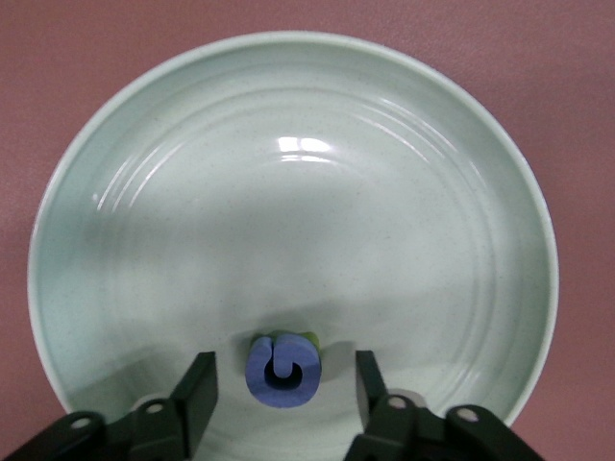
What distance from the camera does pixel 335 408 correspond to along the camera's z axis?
172mm

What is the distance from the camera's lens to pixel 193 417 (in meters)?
0.124

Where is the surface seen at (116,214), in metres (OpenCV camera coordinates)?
(-0.077, -0.007, 0.147)

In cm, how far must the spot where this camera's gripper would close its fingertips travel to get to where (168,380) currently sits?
5.4

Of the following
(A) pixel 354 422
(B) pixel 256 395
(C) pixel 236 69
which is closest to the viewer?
(C) pixel 236 69

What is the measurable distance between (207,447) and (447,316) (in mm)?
125

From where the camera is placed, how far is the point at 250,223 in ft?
0.502

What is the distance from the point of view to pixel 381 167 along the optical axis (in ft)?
0.484

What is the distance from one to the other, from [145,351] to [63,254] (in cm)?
5.5

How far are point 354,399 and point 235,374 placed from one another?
0.055m

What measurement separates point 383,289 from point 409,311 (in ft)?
0.051

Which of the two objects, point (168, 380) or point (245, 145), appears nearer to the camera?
point (245, 145)

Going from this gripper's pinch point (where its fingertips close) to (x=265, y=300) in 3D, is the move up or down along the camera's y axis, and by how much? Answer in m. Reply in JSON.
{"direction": "up", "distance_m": 0.030}

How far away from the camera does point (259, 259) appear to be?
0.514 ft

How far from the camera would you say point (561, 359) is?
6.69 inches

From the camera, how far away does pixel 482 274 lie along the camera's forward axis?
0.504 ft

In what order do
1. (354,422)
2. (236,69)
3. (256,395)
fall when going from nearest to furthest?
(236,69)
(256,395)
(354,422)

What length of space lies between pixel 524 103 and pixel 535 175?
3.0 centimetres

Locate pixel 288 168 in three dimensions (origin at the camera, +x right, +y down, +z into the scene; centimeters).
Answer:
(-0.8, -2.5, 14.8)

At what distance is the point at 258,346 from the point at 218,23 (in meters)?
0.127

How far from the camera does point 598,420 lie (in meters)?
0.176

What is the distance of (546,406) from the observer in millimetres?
175

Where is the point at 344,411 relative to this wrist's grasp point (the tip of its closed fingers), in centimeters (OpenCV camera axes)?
(2.7, 2.4, 0.8)

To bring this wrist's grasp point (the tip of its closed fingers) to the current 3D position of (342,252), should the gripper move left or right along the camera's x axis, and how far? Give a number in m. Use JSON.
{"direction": "right", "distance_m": 0.025}

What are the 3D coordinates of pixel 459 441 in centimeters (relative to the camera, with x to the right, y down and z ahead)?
(4.0, 5.5, 9.7)

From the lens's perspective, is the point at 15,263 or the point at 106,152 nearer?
the point at 106,152
